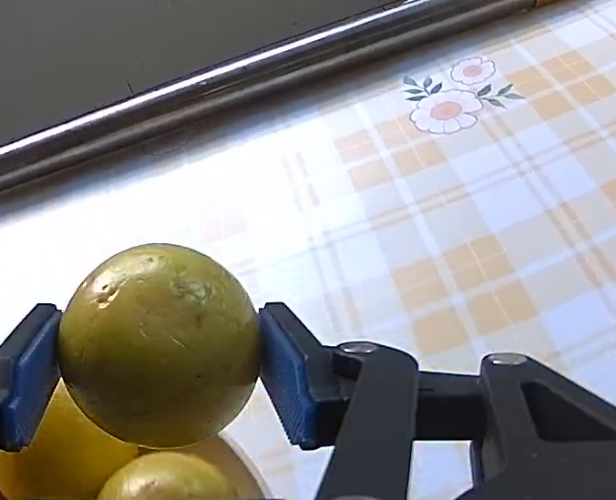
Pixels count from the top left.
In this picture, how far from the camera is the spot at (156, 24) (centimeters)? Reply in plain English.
Somewhere near 137.3 cm.
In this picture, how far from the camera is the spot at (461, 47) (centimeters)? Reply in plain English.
Somewhere near 39.9 cm.
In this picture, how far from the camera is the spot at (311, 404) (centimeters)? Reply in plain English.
Somewhere near 10.1 cm.
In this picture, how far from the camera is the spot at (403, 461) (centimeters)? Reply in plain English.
Somewhere near 7.4 cm.
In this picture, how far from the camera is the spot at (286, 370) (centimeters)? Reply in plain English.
Somewhere near 11.4 cm.
